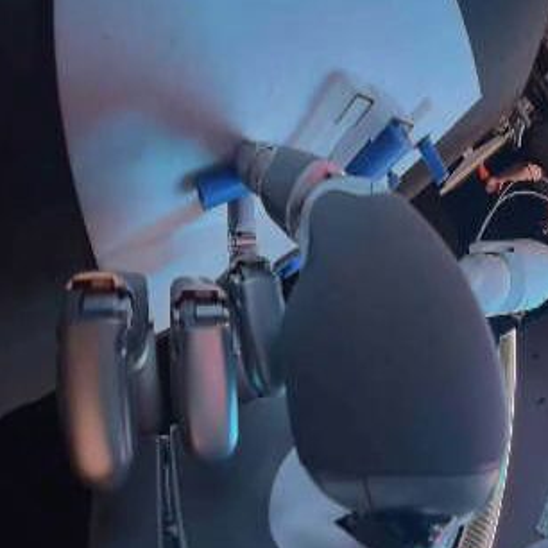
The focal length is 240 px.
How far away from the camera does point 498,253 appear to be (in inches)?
11.96

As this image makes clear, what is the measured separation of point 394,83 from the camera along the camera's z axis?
120 millimetres

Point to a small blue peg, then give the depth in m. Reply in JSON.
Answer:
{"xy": [222, 188], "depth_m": 0.116}

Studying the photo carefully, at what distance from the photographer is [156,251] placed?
14.5 centimetres

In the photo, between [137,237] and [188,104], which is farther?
[137,237]

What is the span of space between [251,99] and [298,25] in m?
0.031

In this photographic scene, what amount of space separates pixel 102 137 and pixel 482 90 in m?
0.380

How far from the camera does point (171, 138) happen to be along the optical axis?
8.5 cm

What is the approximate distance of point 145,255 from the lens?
141mm

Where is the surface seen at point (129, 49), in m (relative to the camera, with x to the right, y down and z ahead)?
(-0.042, -0.050, 0.050)

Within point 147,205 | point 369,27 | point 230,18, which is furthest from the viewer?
point 147,205

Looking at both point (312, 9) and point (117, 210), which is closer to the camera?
point (312, 9)

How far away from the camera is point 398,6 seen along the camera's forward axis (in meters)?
0.072

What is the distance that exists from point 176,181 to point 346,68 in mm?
94

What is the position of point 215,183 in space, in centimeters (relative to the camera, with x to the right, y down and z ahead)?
(-2.9, -3.5, 11.4)

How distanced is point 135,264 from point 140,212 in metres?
0.044

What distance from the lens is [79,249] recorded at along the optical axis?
4.19 inches

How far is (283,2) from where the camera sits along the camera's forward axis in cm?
5.9
